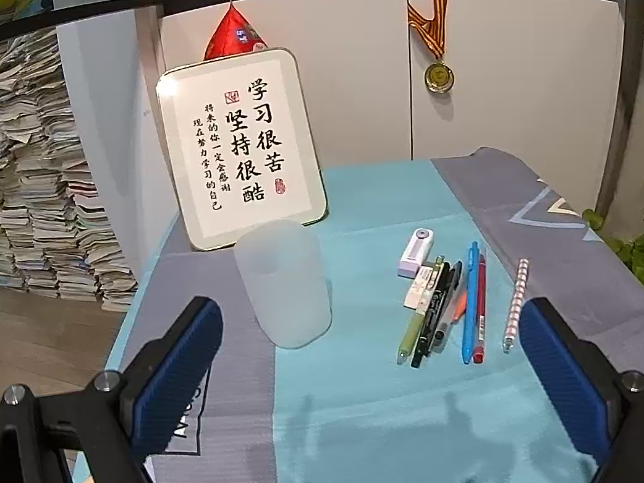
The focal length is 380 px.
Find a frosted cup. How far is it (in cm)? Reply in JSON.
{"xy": [271, 278], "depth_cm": 28.0}
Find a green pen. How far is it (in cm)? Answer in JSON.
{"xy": [411, 334], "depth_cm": 32.5}
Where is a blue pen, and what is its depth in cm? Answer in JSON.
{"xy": [473, 250], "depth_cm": 39.1}
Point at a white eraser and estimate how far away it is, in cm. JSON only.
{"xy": [419, 245], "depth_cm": 42.9}
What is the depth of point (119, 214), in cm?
79.0
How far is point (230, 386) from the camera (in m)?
0.281
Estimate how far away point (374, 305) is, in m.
0.369
